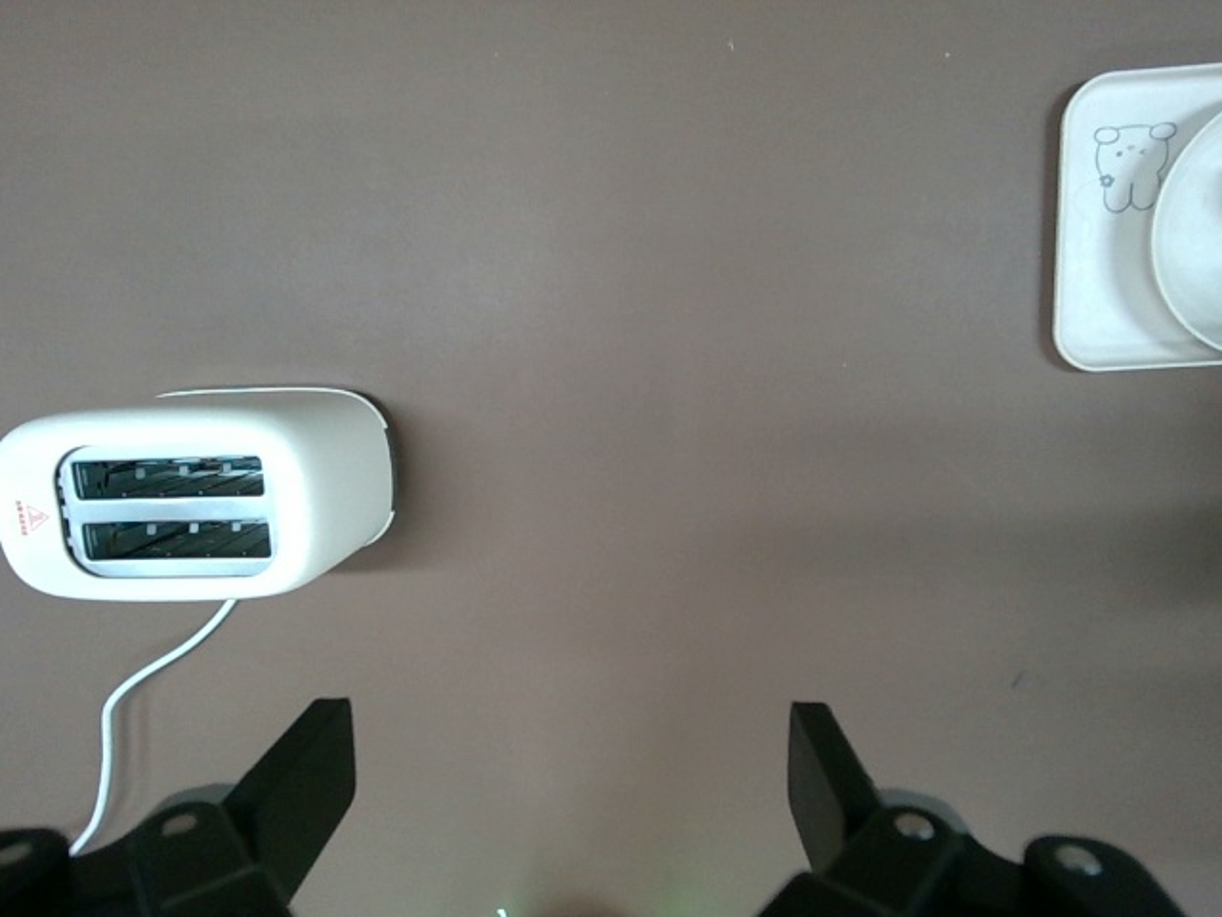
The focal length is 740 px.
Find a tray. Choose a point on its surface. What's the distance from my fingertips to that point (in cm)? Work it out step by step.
Where the fingertips would meet: pixel (570, 746), depth ≈ 16.4 cm
Tray: pixel (1114, 323), depth ≈ 58.3 cm
Ahead = object depth − fingertip depth = 58.3 − 16.4 = 41.9 cm
Right of the fingertips ≈ 40.5 cm
Down from the fingertips ≈ -17.6 cm
Total distance = √(ahead² + right² + down²) = √(41.9² + 40.5² + (-17.6)²) = 60.9 cm
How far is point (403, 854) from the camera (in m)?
0.697
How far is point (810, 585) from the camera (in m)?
0.636
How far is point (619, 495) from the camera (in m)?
0.631
